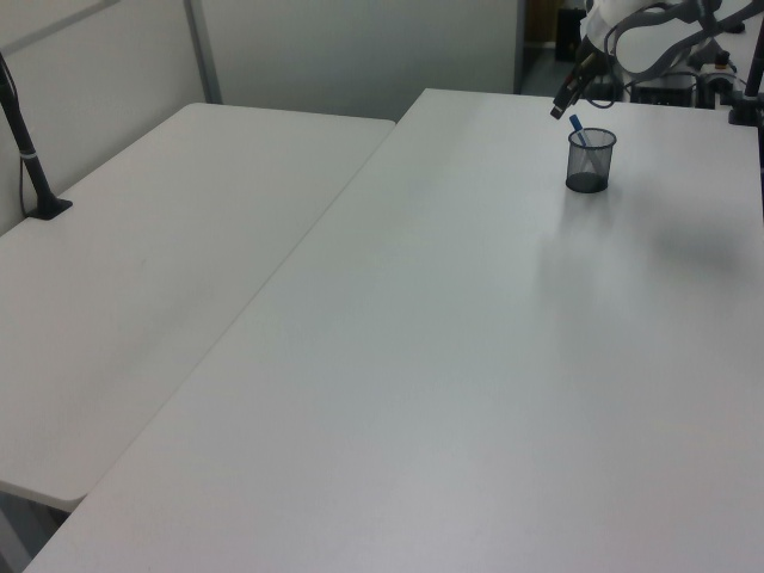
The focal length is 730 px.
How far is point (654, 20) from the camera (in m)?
1.057
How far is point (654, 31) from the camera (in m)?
1.058
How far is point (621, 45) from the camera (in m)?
1.101
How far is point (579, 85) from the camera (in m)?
1.310
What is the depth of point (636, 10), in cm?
115.2
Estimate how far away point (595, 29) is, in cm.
122.1
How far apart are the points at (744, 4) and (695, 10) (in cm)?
6.4
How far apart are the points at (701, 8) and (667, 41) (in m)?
0.062
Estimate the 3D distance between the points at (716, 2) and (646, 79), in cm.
15.5
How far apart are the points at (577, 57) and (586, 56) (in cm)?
2.4
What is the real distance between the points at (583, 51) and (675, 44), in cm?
23.7
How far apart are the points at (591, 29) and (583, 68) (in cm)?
7.3
